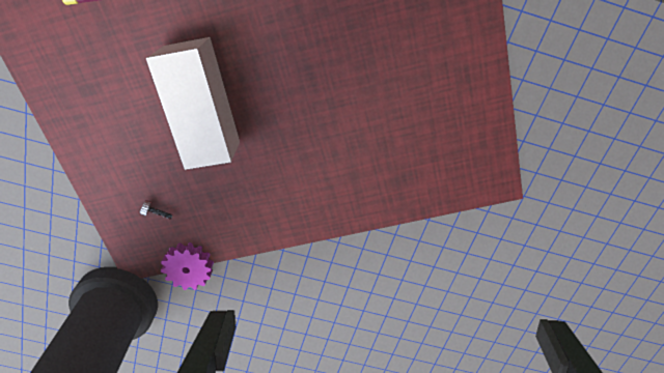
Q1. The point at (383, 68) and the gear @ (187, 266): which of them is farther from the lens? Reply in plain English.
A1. It's the gear @ (187, 266).

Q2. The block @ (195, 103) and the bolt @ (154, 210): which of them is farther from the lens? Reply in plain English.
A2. It's the bolt.

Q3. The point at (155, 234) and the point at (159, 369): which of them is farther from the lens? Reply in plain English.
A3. It's the point at (159, 369).

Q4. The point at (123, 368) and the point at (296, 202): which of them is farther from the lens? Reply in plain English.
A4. It's the point at (123, 368).

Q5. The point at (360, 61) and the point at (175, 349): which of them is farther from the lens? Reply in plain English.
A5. It's the point at (175, 349).

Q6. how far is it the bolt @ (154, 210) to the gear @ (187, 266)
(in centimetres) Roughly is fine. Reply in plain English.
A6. About 7cm, straight-line.

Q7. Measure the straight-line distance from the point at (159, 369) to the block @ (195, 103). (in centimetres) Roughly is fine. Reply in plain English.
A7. Straight line: 37cm.

